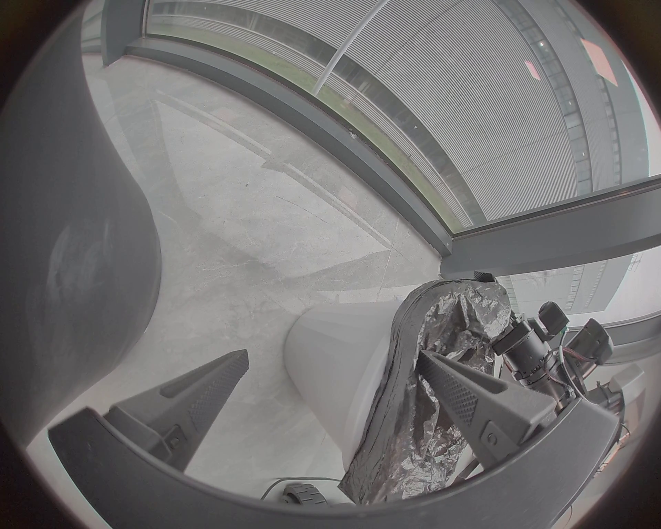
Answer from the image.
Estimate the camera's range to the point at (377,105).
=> 334 mm
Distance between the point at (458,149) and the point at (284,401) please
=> 693 mm
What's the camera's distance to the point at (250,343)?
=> 273 mm
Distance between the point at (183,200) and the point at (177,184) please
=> 38 mm
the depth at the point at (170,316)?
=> 215 mm
